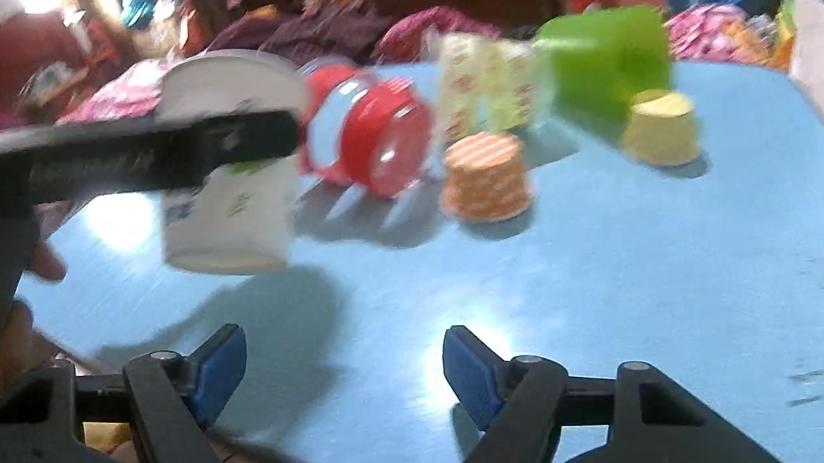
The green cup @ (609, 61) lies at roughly 9.8 inches from the camera.
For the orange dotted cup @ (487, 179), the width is 1.6 inches.
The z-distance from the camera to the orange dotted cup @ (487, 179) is 8.8 inches.
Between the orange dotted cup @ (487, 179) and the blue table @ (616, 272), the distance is 2.9 inches.
